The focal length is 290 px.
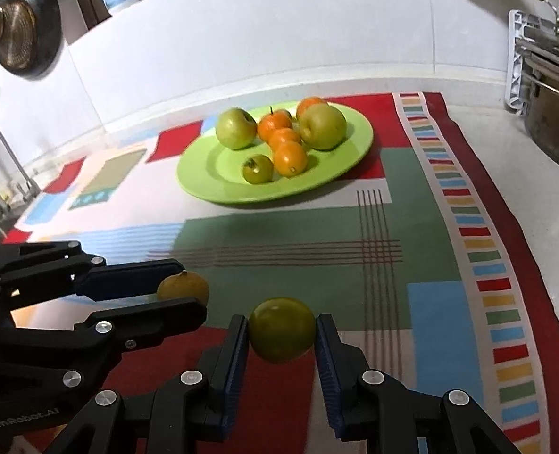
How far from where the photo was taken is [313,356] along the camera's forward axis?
0.152 metres

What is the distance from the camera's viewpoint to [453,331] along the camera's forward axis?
140 mm

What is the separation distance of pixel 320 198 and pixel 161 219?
16.2 centimetres

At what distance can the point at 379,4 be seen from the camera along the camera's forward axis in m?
0.291

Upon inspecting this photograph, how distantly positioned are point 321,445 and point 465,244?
0.164m

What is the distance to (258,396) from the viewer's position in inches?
5.51

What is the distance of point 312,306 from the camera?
17.6cm

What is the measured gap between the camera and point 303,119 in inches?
11.26

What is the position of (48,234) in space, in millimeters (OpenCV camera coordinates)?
(-353, 5, 341)

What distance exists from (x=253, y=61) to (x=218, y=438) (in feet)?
1.444

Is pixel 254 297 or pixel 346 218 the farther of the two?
pixel 346 218

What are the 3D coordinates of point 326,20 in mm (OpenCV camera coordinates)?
(64, -286, 322)

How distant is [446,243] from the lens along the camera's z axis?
18.6 cm

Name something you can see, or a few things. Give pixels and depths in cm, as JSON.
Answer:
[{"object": "small green fruit", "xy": [283, 329], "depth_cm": 10.5}, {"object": "patterned cloth", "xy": [442, 260], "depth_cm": 17.7}, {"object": "green plate", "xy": [202, 170], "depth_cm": 31.0}]

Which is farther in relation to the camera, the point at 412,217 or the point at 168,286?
the point at 412,217

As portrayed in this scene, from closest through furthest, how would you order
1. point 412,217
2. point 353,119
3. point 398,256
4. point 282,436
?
point 282,436, point 398,256, point 412,217, point 353,119

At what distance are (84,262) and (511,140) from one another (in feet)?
1.435

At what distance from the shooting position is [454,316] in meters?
0.146
